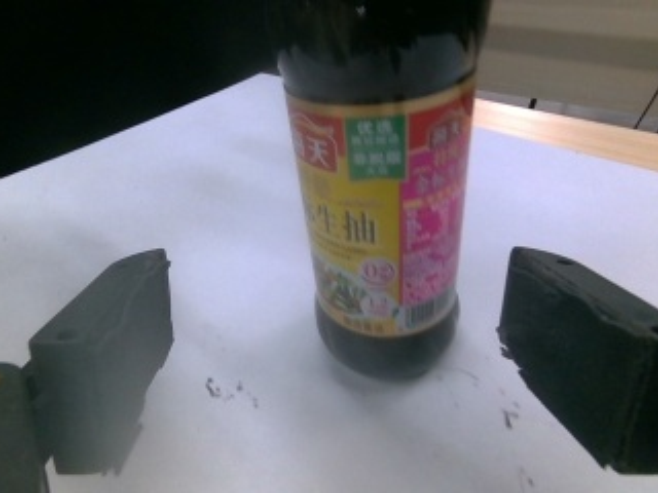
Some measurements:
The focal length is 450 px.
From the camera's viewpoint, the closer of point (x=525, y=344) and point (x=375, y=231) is point (x=525, y=344).
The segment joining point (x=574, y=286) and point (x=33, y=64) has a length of sixty-six centimetres.
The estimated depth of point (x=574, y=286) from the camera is eight centimetres.
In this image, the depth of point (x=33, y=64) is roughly fifty-four centimetres.
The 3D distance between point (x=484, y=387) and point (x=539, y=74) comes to one hundred forty centimetres.
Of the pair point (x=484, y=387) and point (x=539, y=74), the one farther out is point (x=539, y=74).
